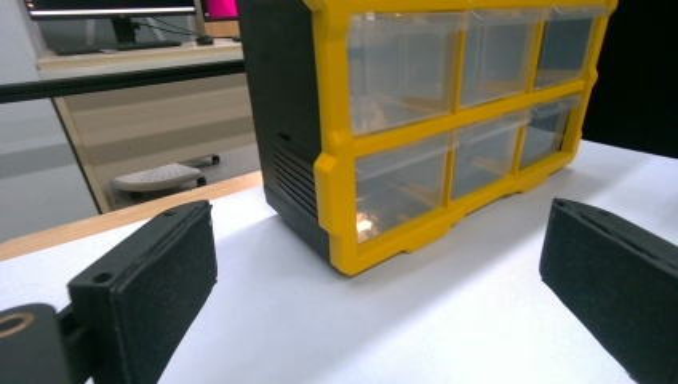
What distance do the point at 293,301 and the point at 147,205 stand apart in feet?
1.038

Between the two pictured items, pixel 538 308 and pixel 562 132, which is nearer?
pixel 538 308

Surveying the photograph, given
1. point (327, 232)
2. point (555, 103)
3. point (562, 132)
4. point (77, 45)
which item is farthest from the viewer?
point (77, 45)

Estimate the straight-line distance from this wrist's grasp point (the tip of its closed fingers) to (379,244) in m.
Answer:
0.192

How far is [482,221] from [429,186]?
0.083 meters

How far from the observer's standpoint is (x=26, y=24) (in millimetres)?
1164

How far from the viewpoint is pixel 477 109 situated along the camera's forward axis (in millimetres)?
324

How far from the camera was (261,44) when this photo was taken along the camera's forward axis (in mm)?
280

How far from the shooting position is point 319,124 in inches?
9.53

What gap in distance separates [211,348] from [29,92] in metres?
0.953

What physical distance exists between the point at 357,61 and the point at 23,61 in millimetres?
1256

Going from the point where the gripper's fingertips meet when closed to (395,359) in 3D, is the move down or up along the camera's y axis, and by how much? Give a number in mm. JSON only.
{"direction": "down", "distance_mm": 101}

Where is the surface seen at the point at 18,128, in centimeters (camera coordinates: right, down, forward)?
(-99.8, -19.7, 106.9)

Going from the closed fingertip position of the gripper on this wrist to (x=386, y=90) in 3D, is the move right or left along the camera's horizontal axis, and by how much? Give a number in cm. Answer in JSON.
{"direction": "right", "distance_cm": 2.5}

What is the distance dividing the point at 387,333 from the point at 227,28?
180.7 cm

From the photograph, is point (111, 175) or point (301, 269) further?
point (111, 175)

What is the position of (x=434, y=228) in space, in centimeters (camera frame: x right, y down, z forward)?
(9.0, 3.4, 33.2)

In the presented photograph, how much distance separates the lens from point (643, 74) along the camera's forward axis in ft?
3.218

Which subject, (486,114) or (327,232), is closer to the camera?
(327,232)

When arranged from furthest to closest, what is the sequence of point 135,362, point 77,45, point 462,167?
point 77,45, point 462,167, point 135,362

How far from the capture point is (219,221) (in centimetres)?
39.4

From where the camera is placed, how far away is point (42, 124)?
1.098 m

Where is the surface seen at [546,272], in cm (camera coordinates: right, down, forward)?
(5.6, 2.2, 9.3)

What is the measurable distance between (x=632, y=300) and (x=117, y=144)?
4.823 ft

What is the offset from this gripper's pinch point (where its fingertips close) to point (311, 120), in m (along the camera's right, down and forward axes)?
(-0.030, -0.059, 0.136)

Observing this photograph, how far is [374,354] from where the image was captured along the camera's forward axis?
0.229m

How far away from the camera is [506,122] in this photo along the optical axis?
34.9 cm
